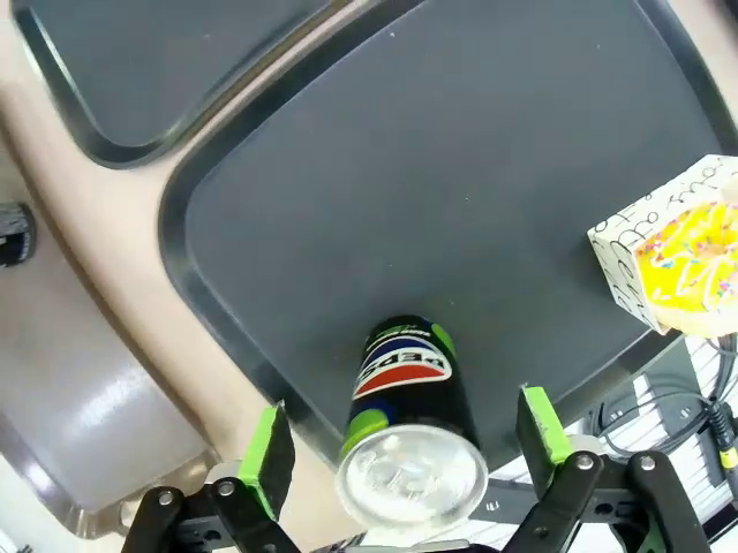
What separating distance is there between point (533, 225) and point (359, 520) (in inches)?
6.75

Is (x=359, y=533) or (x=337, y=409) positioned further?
(x=359, y=533)

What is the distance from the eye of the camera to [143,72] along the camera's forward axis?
207mm

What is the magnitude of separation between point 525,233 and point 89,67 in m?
0.296

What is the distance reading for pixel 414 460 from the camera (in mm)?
128

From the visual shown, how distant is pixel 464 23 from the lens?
189 mm

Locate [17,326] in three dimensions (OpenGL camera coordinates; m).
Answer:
(-0.301, -0.038, -0.267)

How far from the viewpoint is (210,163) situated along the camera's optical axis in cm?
22.0

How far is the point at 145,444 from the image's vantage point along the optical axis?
28.1cm

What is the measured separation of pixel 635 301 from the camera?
186 millimetres

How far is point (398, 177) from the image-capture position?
0.216 meters

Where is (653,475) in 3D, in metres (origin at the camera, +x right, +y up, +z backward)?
(0.068, -0.046, -0.076)

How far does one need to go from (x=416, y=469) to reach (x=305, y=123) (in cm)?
17.6

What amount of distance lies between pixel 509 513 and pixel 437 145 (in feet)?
1.450

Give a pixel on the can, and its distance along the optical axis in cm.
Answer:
(404, 386), 15.1 cm

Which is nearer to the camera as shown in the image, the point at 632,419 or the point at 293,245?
the point at 293,245

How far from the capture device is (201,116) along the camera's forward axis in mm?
213

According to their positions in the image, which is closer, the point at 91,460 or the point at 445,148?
the point at 445,148
